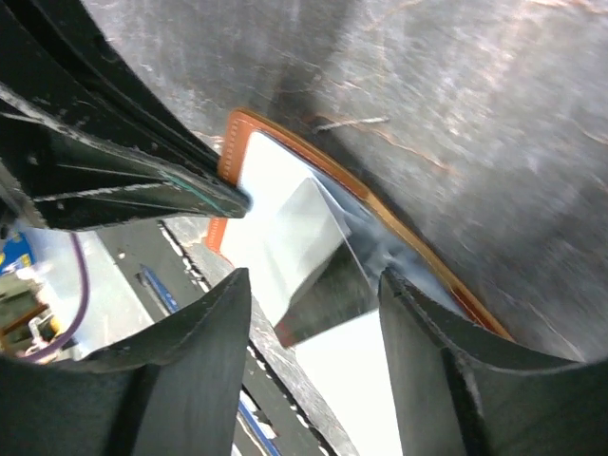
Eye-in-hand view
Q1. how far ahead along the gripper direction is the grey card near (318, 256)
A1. 0.014 m.

